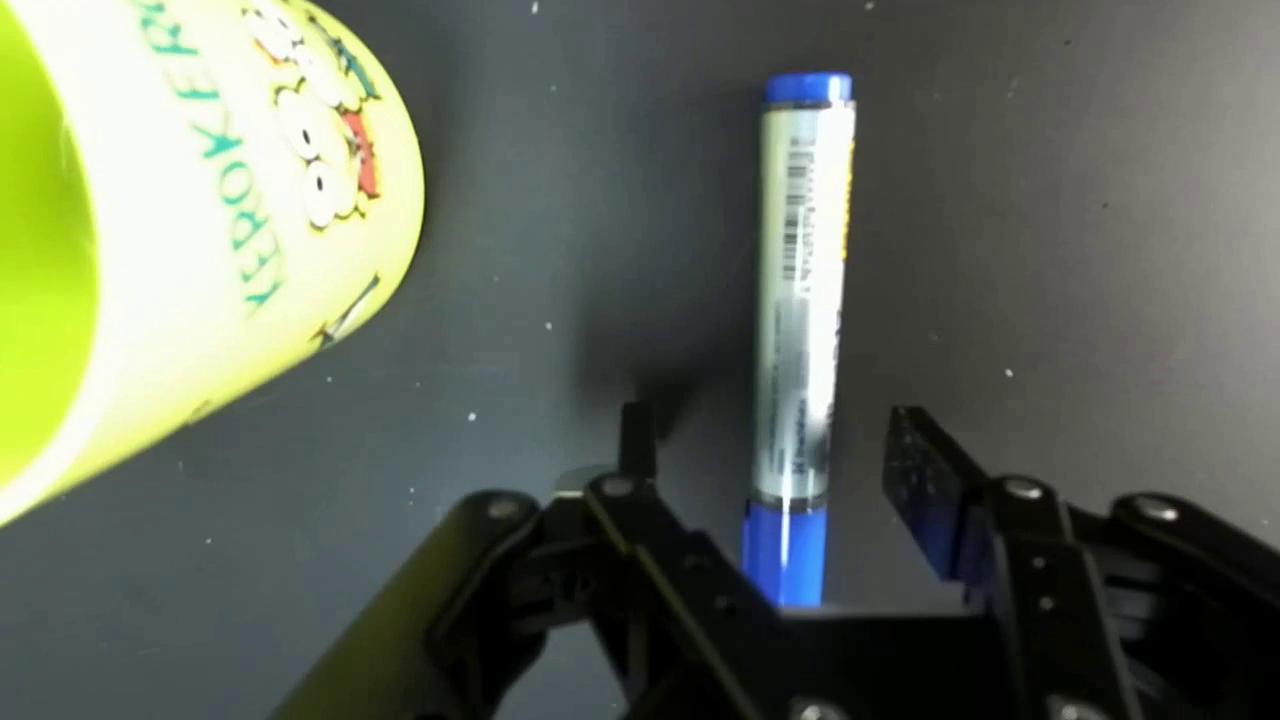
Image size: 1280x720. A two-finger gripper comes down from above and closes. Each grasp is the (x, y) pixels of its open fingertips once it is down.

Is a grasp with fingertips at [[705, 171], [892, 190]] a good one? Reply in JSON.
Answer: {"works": true}

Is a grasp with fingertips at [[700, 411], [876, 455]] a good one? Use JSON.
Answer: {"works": true}

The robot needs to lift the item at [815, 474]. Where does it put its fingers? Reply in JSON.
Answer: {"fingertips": [[702, 350], [877, 351]]}

